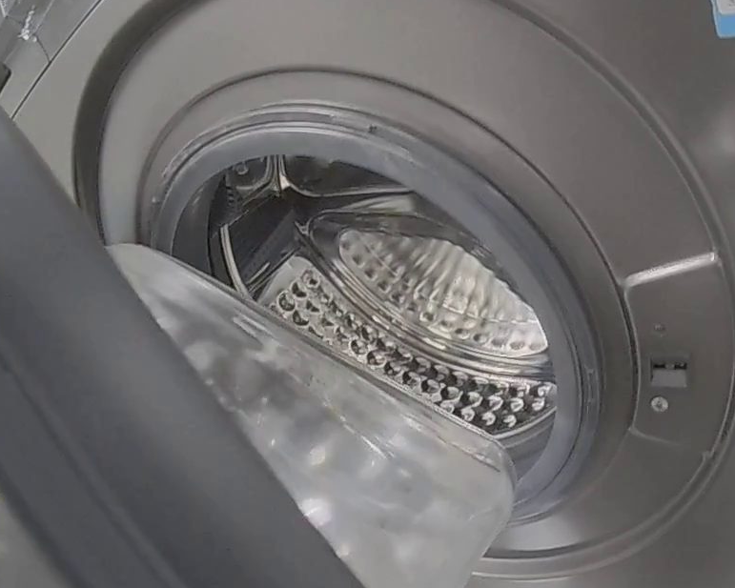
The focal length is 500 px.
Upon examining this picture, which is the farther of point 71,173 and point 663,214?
point 71,173

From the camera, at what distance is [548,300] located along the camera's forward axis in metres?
0.225

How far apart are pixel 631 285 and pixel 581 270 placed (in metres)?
0.022

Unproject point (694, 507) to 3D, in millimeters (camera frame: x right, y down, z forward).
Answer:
(186, 107, 232)

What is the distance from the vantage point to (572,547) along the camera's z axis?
307mm

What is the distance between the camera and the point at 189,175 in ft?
0.939

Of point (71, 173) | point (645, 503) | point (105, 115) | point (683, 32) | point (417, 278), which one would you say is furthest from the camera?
point (417, 278)

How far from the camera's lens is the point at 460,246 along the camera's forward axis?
22.25 inches

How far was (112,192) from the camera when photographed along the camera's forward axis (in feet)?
1.092

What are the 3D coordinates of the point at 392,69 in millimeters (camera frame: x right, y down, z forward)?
(11, -92, 202)

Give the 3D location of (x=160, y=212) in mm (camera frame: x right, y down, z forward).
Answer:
(-133, -58, 316)

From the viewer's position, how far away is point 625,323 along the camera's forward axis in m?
0.212

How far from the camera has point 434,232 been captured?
22.57 inches

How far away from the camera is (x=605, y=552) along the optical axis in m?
0.289

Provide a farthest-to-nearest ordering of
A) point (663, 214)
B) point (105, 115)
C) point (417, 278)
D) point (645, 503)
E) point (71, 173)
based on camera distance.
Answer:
1. point (417, 278)
2. point (71, 173)
3. point (105, 115)
4. point (645, 503)
5. point (663, 214)

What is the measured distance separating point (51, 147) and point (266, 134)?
190 millimetres

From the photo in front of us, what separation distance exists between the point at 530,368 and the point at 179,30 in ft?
1.650

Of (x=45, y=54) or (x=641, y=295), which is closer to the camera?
(x=641, y=295)

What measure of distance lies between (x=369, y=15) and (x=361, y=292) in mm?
483

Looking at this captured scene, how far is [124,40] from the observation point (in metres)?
0.242

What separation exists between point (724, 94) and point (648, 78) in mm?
25

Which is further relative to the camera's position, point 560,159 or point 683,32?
point 560,159

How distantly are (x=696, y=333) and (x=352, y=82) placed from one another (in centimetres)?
17.8
